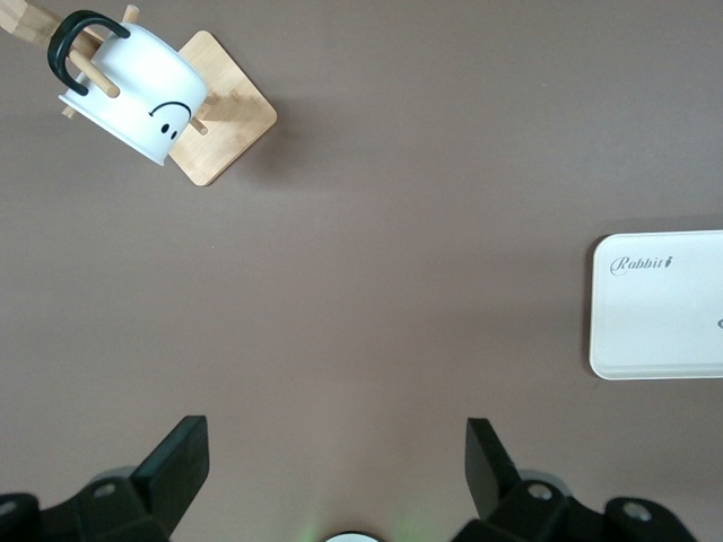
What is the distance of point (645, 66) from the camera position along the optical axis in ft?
1.95

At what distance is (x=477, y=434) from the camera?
0.14m

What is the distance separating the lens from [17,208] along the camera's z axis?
678mm

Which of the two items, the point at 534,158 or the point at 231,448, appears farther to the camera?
the point at 231,448

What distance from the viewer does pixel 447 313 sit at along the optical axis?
665mm

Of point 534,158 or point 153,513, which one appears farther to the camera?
point 534,158

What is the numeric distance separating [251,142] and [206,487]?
1.866ft

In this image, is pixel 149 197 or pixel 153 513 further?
pixel 149 197

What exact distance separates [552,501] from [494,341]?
0.59m

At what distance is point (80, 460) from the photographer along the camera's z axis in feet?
2.42

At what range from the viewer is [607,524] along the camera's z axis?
9.8 centimetres

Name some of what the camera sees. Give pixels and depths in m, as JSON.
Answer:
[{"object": "cup", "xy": [132, 99], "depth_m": 0.361}, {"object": "tray", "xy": [661, 333], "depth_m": 0.648}]

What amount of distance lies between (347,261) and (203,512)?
49.9 cm

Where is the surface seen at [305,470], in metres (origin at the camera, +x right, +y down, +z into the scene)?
(-0.098, 0.320, 0.718)

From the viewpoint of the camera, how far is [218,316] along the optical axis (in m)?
0.69

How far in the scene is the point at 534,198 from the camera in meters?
0.63

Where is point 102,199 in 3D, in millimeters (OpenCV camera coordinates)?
(-405, -118, 669)

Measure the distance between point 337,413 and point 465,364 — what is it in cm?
21.9
